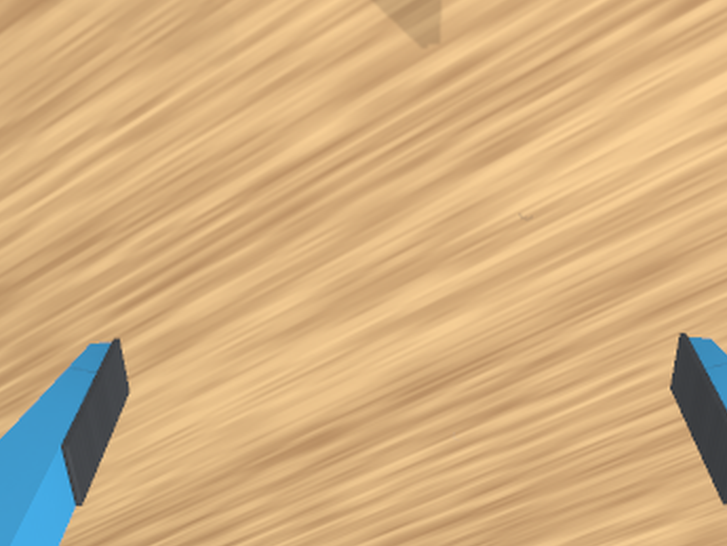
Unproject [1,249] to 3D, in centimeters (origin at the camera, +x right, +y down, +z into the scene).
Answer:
(-8.0, -0.5, 20.0)

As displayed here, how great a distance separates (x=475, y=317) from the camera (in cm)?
20.2

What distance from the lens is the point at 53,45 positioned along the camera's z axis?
176 mm

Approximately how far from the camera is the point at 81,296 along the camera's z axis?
205 millimetres

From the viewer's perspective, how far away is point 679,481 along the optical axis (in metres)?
0.223

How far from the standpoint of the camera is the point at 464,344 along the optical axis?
20.6cm

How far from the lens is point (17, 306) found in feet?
0.679

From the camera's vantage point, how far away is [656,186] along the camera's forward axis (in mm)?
185

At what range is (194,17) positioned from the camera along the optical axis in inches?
6.78

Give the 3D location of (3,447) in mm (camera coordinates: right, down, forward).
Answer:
(-43, 21, 108)

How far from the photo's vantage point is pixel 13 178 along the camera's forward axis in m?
0.191
